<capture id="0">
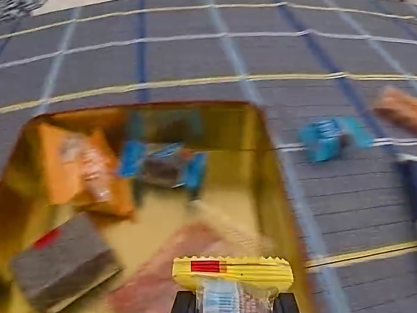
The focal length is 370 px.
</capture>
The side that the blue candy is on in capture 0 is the right.
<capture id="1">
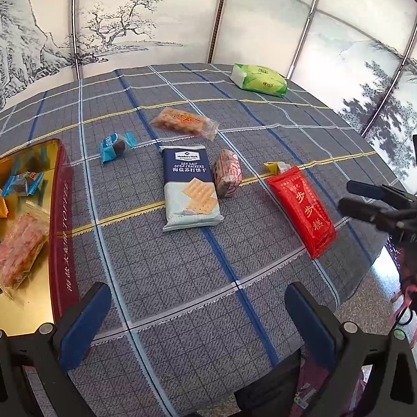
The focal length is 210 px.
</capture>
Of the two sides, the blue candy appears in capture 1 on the left.
